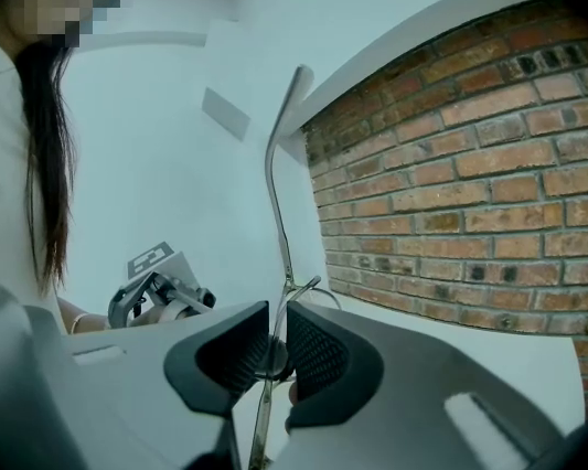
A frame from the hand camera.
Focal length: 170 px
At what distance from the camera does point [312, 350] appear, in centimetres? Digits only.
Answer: 8.4
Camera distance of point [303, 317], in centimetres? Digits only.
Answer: 9.1
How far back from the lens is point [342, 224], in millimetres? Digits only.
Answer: 581
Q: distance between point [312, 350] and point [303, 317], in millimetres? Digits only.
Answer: 19
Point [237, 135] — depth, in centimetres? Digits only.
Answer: 57.1
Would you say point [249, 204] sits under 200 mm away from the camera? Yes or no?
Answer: no
